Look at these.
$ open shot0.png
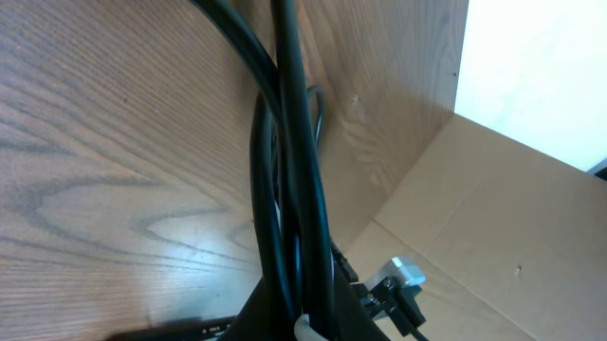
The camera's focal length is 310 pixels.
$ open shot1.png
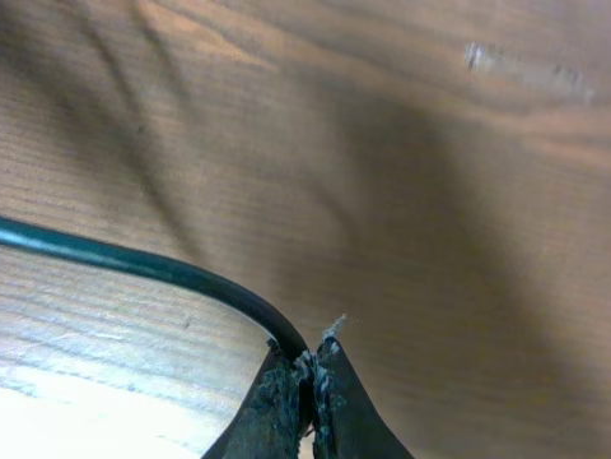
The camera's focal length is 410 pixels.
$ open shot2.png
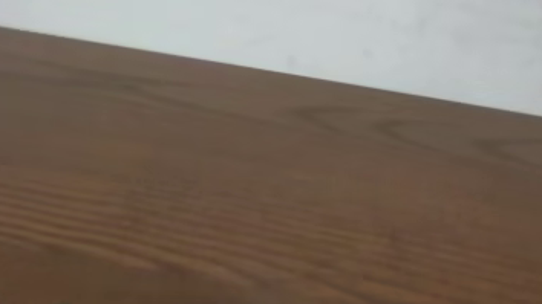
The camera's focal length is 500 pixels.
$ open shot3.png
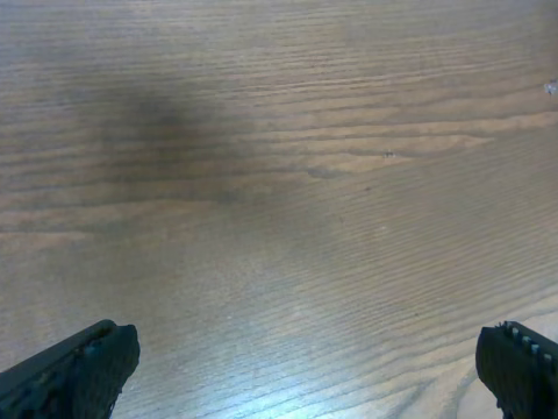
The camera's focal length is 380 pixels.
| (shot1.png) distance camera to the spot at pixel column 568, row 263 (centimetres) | 22 |
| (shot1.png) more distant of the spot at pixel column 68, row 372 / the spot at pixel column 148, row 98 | spot at pixel column 148, row 98 |
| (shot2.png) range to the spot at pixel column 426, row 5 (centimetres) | 55 |
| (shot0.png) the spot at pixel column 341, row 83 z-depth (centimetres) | 40 |
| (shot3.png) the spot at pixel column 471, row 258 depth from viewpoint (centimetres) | 33 |
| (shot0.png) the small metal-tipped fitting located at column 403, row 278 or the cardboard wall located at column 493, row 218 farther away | cardboard wall |
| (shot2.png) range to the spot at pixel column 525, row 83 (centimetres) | 57 |
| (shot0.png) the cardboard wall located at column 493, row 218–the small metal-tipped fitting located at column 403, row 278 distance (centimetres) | 70 |
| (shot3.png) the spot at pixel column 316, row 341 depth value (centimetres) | 28 |
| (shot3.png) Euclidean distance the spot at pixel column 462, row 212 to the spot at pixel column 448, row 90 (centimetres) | 13 |
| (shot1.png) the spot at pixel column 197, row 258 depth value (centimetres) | 18 |
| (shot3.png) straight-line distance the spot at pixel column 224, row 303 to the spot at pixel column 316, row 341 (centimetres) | 7 |
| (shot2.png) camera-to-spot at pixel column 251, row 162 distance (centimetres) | 44 |
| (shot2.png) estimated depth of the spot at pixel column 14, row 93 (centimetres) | 51 |
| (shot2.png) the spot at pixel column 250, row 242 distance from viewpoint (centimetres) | 36 |
